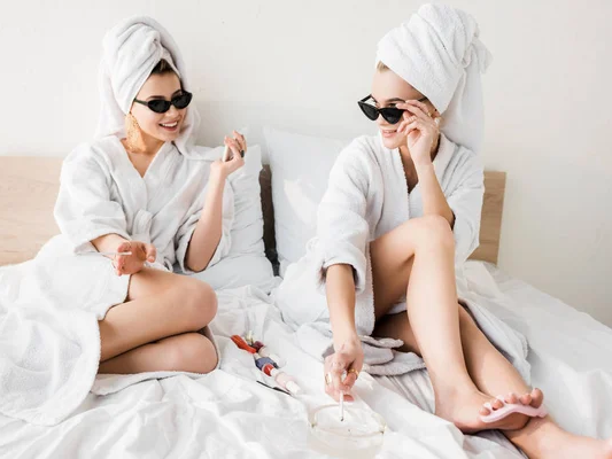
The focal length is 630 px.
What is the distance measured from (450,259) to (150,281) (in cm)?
63

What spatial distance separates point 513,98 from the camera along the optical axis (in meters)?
2.13

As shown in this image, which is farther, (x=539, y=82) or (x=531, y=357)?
(x=539, y=82)

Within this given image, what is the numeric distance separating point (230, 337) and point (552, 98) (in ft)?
4.70

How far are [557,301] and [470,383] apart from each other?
34.0 inches

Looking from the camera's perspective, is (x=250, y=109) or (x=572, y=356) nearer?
(x=572, y=356)

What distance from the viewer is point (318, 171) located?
1.90 meters

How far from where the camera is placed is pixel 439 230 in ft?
4.14

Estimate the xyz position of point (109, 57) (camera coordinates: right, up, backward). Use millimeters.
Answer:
(-530, 463, -1680)

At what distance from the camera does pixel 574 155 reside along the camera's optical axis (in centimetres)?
219

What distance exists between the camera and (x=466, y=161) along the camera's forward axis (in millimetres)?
1550

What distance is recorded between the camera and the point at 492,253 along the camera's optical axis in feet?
7.06

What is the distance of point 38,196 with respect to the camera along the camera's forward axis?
74.8 inches

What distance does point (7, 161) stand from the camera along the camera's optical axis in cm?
188

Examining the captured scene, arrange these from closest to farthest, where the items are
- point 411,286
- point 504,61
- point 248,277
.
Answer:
point 411,286 → point 248,277 → point 504,61

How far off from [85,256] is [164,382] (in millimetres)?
436

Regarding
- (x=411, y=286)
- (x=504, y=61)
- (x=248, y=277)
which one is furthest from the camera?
(x=504, y=61)

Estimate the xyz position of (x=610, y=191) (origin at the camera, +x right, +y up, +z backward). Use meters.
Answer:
(1.08, 0.14, -2.24)

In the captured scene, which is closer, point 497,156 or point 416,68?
point 416,68

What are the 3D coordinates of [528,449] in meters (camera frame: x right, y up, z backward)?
(0.36, -0.36, -1.03)

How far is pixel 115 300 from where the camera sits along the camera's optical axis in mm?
1309

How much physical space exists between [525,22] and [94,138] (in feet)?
4.67

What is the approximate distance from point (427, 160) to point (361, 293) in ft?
1.09
